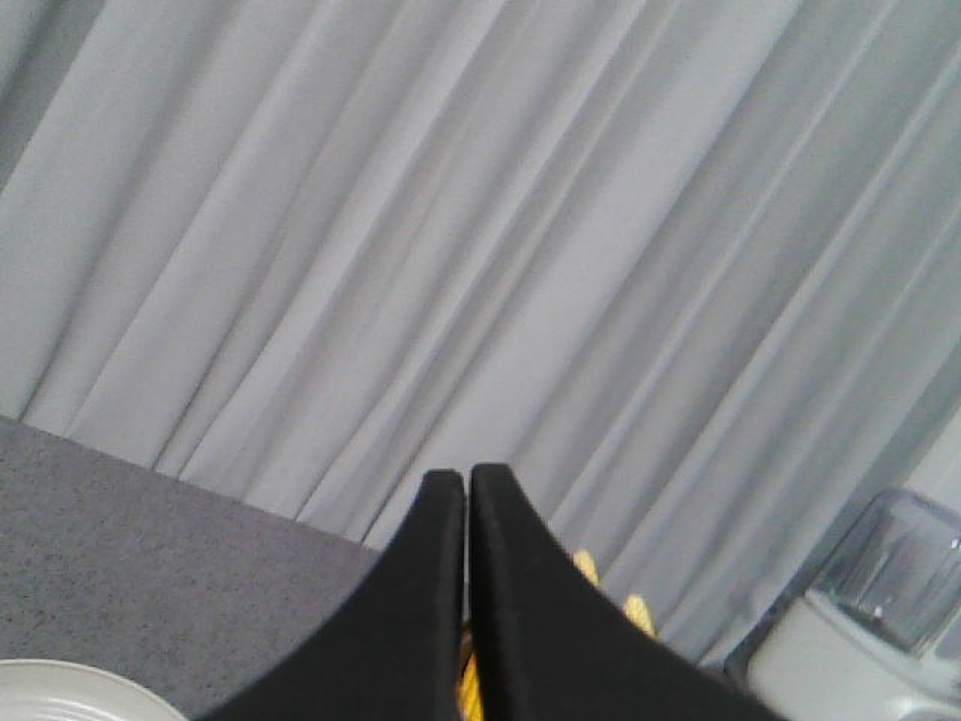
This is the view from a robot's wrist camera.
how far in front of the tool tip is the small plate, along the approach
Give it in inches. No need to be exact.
around 9 inches

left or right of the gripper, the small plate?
left

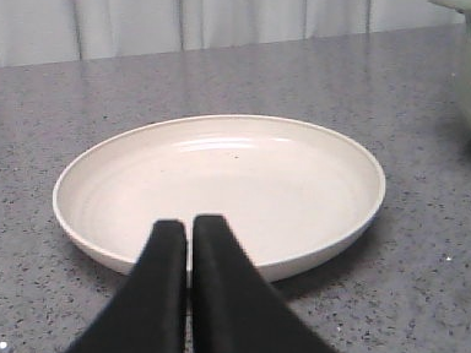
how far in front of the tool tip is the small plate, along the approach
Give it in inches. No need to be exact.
around 9 inches

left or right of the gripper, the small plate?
right

